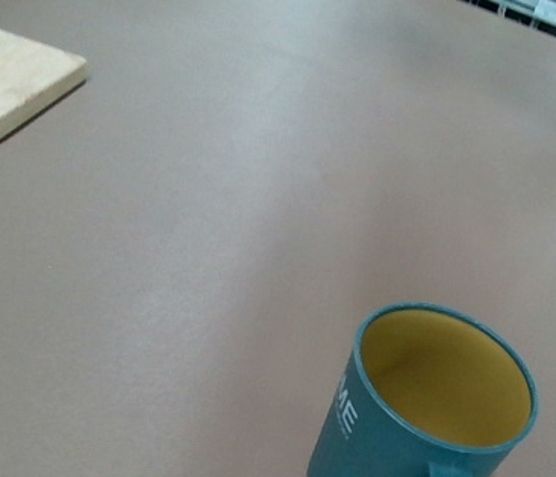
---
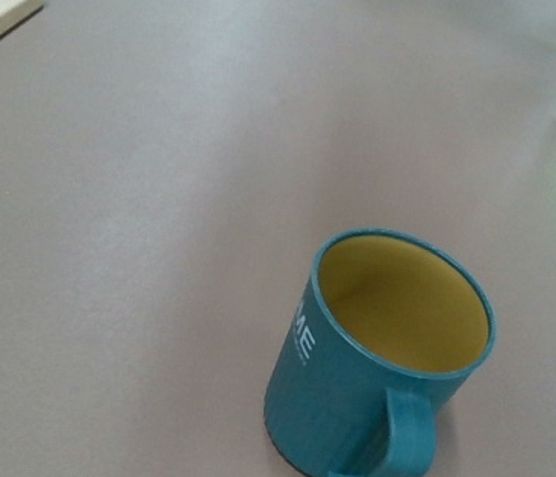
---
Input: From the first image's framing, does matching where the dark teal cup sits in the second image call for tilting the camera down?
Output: yes
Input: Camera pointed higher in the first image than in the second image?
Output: yes
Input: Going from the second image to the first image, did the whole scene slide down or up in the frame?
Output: down
